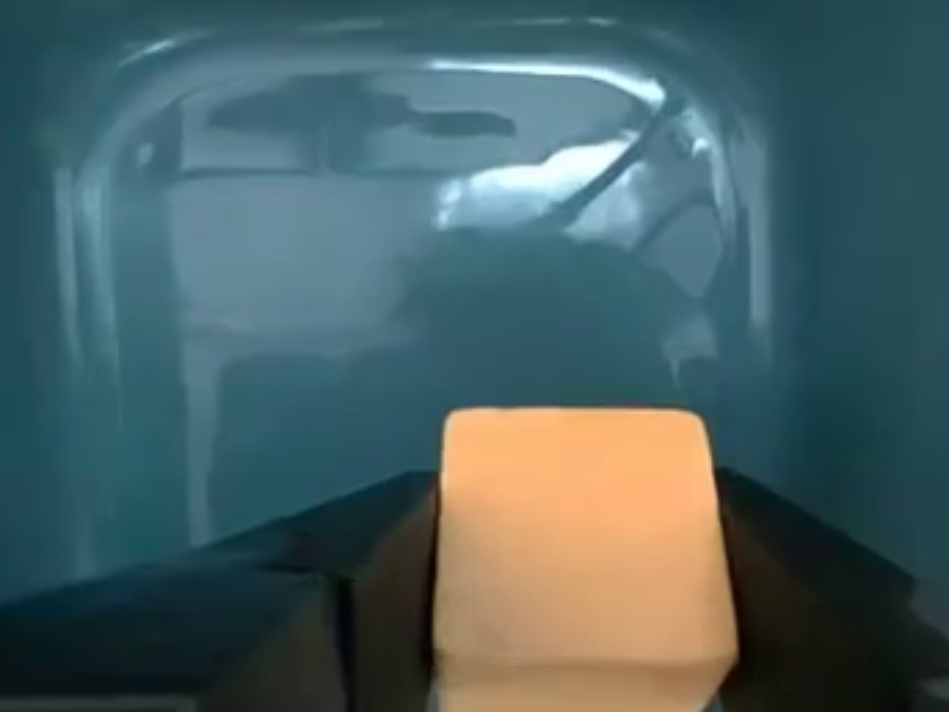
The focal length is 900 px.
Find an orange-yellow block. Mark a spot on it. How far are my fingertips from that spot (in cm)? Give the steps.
Where the fingertips would meet: at (563, 516), depth ≈ 11.0 cm
Orange-yellow block: at (575, 539), depth ≈ 8.7 cm
Forward = object depth - fingertip depth = 8.7 - 11.0 = -2.3 cm
Right of the fingertips ≈ -0.1 cm
Down from the fingertips ≈ -0.2 cm
Distance = √(forward² + right² + down²) = √((-2.3)² + (-0.1)² + (-0.2)²) = 2.3 cm
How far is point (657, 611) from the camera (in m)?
0.083
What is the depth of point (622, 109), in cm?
14.1
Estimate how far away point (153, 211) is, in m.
0.143
